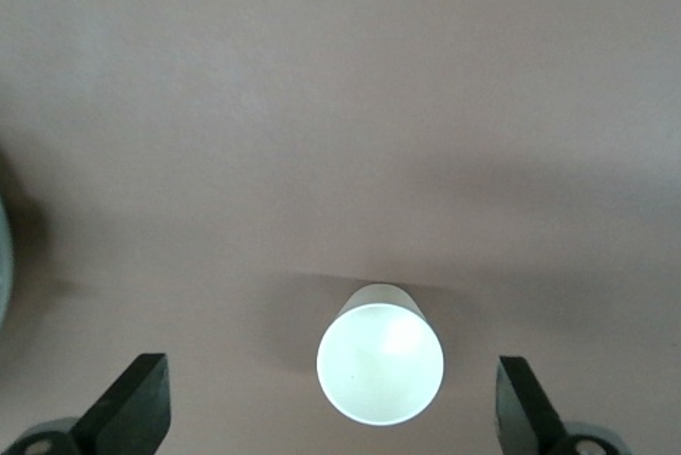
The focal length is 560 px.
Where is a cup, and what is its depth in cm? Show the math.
Location: (380, 353)
Edge pixels: (337, 317), (426, 406)
Apparent size = √((426 − 337)² + (406 − 317)²) = 126 px
Physical size ≈ 7.7 cm
Distance = focal length × physical size ÷ apparent size = 560 × 7.7 ÷ 126 = 34.2 cm
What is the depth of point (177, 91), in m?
0.405
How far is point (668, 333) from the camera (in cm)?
41.4
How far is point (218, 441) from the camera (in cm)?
42.7
